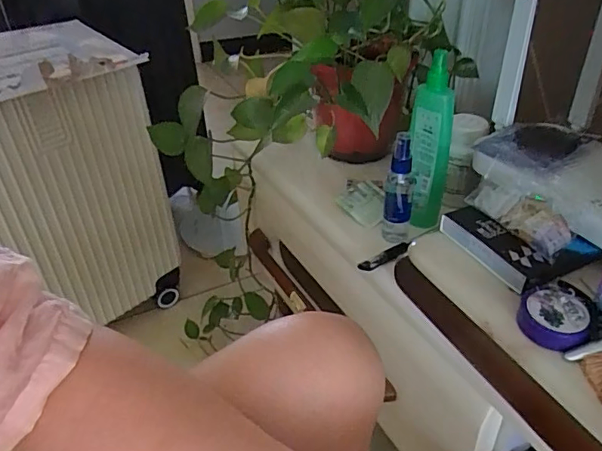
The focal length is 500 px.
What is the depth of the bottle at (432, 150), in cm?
59.3
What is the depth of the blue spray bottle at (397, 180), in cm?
57.7
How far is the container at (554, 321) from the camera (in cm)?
38.6
